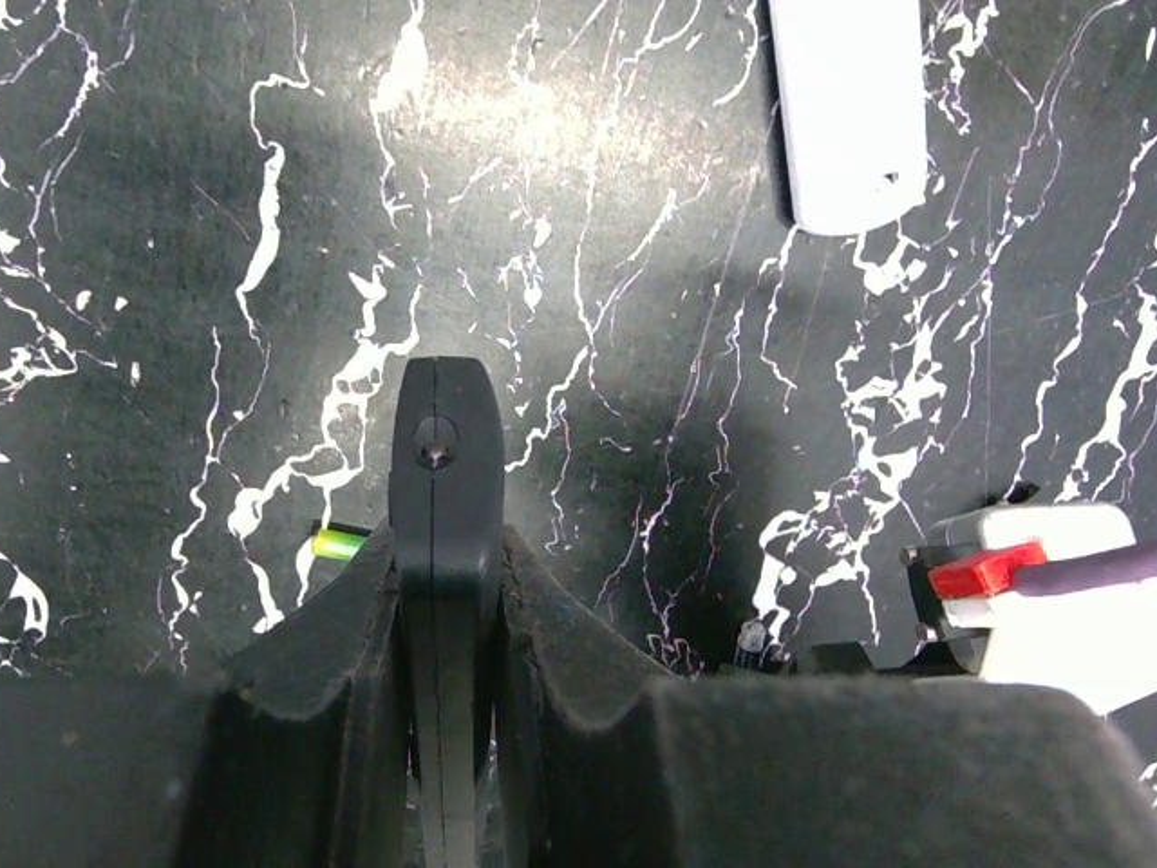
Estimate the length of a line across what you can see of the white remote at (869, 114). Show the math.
Physical size ~ 4.5 cm
Edge pixels: (784, 119), (925, 111)
Apparent size = sqrt((925 - 784)**2 + (119 - 111)**2) = 141 px
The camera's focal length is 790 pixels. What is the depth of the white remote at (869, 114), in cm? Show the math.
Depth = focal length * physical size / apparent size = 790 * 4.5 / 141 = 25.2 cm
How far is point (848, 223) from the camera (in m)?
0.266
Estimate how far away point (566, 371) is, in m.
0.288
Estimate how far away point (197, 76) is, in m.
0.238
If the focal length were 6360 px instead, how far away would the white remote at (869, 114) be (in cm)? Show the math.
Depth = focal length * physical size / apparent size = 6360 * 4.5 / 141 = 203.0 cm
